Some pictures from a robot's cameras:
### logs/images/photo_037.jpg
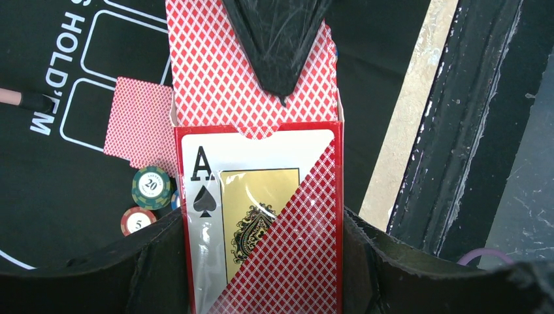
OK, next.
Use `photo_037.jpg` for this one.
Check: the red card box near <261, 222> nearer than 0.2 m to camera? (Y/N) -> Y
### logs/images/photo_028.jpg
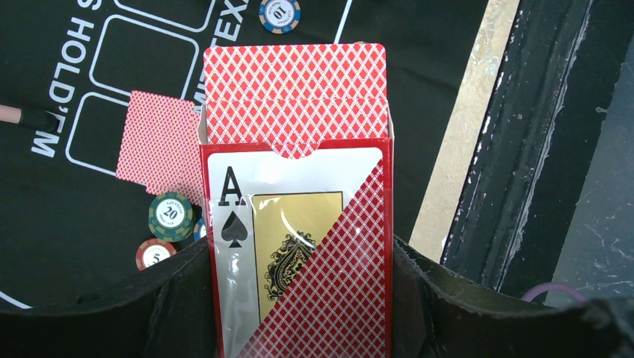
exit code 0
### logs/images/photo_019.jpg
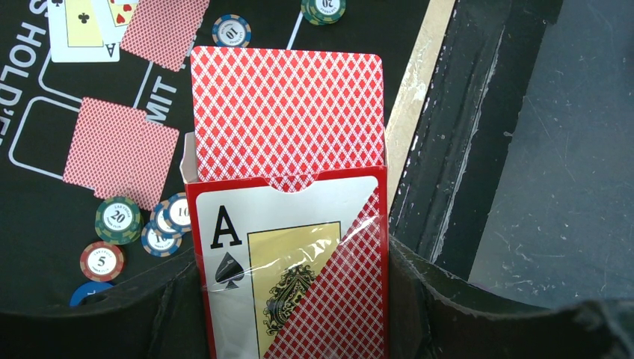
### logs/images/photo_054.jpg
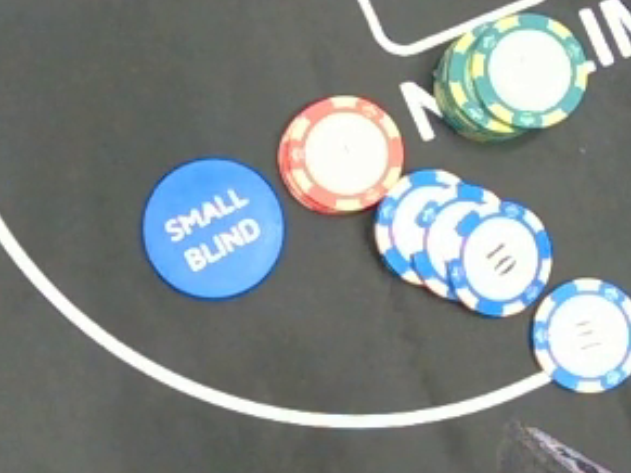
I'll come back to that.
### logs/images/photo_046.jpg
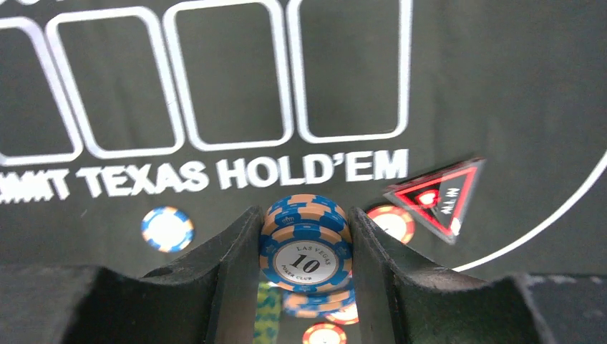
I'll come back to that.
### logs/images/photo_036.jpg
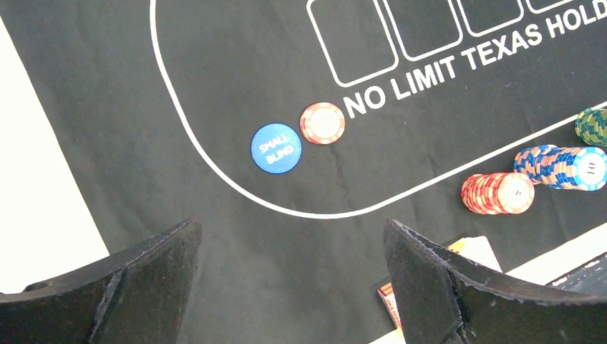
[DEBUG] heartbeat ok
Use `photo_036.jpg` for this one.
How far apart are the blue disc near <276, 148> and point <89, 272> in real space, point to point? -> 0.222 m
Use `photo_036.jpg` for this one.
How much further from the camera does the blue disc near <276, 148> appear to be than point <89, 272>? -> 0.214 m
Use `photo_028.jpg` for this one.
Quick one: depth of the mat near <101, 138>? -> 0.309 m
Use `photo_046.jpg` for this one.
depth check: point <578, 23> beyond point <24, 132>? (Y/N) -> N
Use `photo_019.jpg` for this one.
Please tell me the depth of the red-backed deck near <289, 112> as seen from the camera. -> 0.103 m
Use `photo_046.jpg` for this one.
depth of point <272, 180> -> 0.233 m
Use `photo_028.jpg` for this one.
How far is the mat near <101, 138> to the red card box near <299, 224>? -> 0.294 m
